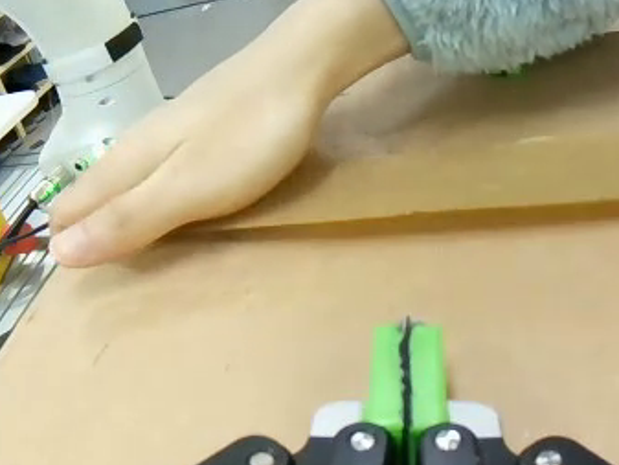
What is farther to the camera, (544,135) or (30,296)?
(30,296)

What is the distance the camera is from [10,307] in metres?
0.676

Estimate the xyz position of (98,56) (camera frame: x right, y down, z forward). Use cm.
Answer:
(-22.5, -18.1, 64.9)

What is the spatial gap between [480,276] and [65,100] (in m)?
0.626

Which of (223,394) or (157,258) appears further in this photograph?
(157,258)

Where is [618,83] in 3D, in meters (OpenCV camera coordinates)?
(0.133, -0.063, 0.256)

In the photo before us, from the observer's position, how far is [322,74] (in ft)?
0.732

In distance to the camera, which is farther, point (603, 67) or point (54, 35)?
point (54, 35)

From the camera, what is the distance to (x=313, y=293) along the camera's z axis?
18.9cm

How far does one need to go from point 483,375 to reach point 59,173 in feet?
2.231

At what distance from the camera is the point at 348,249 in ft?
0.663

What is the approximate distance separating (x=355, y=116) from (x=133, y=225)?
119 millimetres

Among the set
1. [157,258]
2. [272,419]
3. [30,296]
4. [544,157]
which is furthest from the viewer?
[30,296]

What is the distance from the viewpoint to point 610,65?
27.1cm

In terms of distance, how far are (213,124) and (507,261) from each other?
110mm

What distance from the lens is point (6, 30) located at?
2.977 metres

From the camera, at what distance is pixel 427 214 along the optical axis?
200 millimetres

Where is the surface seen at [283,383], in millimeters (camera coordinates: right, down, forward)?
(-7, 38, 164)

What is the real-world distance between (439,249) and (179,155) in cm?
9.5

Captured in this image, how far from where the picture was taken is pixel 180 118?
9.09 inches

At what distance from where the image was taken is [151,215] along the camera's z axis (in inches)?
8.66

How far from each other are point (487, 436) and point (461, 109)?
18.5 cm

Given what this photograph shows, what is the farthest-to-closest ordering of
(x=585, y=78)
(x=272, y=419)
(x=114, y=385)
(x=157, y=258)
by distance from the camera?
1. (x=585, y=78)
2. (x=157, y=258)
3. (x=114, y=385)
4. (x=272, y=419)
